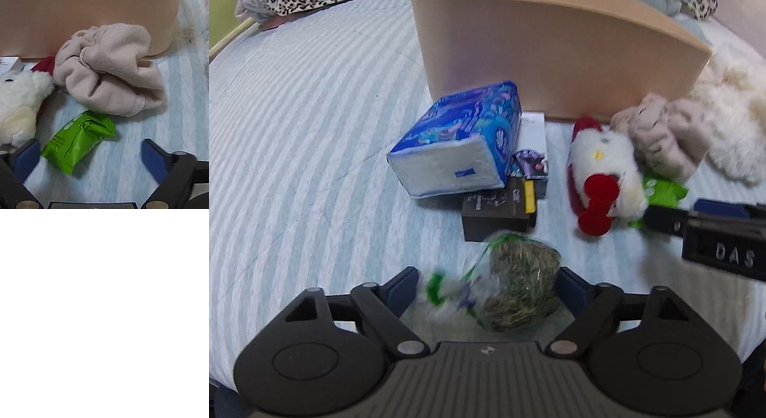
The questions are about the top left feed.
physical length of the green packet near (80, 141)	59 mm
